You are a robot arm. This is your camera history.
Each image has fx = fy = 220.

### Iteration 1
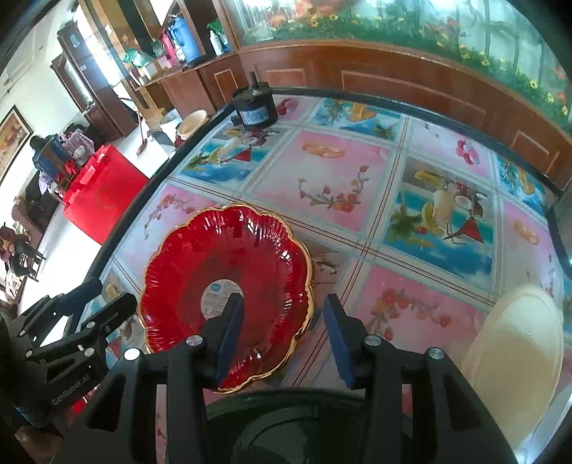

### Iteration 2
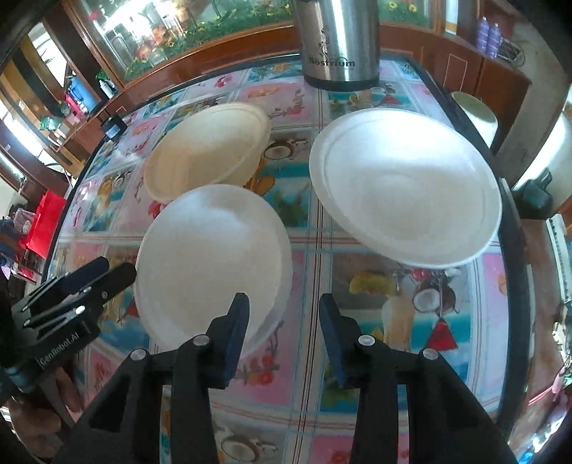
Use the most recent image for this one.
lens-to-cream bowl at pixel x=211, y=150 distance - 9.9in.
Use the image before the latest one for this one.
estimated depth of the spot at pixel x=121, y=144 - 92.3in.
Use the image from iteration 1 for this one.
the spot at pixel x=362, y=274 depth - 6.8in.
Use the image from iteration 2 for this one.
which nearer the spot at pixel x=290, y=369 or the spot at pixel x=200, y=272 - The spot at pixel x=290, y=369.
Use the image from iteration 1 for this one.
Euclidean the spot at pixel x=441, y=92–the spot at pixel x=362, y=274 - 36.9in.
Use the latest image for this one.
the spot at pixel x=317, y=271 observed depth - 6.6in.
